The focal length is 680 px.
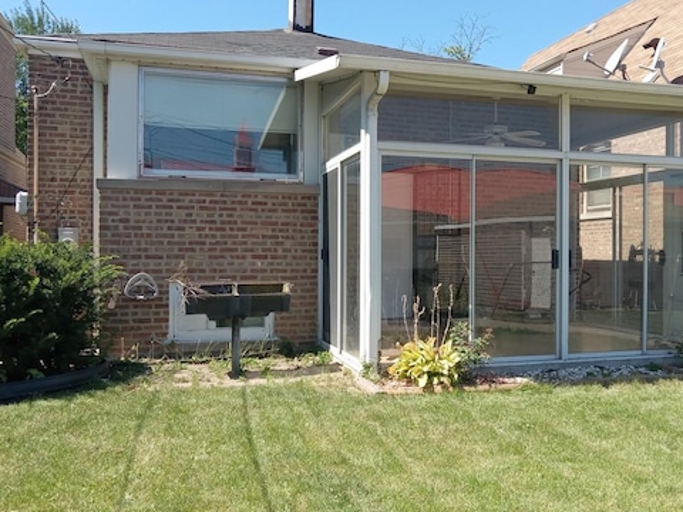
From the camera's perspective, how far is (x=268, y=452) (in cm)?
457

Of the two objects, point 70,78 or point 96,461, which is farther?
point 70,78

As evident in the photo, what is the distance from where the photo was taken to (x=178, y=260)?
26.5 ft

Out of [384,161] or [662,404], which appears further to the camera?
[384,161]

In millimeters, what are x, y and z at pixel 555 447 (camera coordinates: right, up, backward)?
(1498, -1339, -4664)

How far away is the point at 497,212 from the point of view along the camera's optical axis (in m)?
7.24

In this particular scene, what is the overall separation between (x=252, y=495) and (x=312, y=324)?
4790 mm

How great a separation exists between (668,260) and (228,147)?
214 inches

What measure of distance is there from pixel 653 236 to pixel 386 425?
4438mm

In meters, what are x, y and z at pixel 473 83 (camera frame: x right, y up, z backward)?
(1.39, 1.82, -7.06)

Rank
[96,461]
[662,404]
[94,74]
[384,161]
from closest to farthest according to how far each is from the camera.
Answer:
[96,461] → [662,404] → [384,161] → [94,74]

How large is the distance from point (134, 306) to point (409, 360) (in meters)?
3.38

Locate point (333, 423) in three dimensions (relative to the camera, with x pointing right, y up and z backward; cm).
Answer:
(-6, -130, -529)

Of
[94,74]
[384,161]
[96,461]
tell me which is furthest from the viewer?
[94,74]

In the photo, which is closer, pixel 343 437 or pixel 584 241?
pixel 343 437

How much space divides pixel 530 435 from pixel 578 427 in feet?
1.63

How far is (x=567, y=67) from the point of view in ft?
46.4

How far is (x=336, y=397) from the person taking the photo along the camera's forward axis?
6.11 m

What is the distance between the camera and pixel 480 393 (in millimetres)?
6266

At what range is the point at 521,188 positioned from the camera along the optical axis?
732 centimetres

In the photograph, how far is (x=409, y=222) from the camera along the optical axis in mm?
7115

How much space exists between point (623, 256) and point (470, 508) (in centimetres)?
505

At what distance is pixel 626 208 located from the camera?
7.70 m
